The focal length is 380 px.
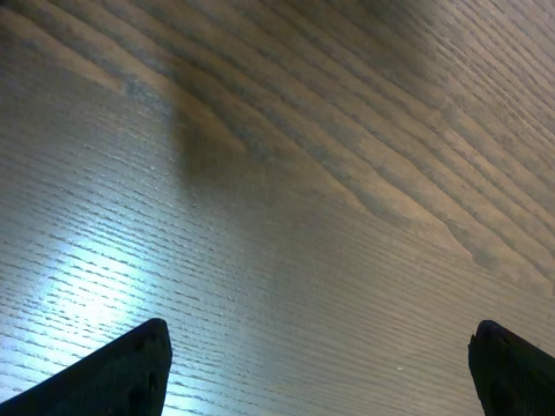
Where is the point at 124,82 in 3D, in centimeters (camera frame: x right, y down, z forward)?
(-6.8, -5.7, 17.7)

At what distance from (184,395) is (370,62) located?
0.680ft

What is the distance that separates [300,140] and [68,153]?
0.107 meters

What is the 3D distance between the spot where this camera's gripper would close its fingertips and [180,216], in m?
0.117

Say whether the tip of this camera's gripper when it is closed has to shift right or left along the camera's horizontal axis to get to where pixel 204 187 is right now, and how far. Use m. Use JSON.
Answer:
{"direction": "left", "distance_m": 0.045}

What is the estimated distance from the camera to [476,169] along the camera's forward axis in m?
0.224

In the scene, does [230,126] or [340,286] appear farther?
[340,286]

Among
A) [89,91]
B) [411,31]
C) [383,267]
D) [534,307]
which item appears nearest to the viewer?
[89,91]

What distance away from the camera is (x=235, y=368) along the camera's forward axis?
0.214 meters

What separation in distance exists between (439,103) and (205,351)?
193 mm

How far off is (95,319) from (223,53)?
0.144 m

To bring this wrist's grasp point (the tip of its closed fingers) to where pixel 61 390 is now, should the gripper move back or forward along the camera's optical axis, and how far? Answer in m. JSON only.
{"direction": "back", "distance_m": 0.029}

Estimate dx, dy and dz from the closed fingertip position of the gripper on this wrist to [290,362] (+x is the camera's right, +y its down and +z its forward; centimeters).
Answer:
(-0.1, 5.7, 12.6)

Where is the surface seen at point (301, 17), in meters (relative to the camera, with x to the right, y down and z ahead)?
(0.012, -0.095, 0.186)

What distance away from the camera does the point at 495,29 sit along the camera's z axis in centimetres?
20.9

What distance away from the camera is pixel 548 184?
0.237 meters

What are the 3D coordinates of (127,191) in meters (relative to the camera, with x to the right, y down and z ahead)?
(-0.070, -0.008, 0.186)

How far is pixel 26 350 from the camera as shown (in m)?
0.190

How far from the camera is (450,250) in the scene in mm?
230

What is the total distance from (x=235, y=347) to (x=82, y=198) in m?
0.109

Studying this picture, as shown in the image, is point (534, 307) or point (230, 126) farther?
point (534, 307)

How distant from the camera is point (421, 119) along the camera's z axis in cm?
21.0

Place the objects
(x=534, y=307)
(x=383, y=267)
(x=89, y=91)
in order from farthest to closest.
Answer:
(x=534, y=307), (x=383, y=267), (x=89, y=91)

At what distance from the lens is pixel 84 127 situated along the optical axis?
0.177 metres

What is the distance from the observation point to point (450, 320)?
0.789ft

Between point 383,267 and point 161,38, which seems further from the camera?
point 383,267
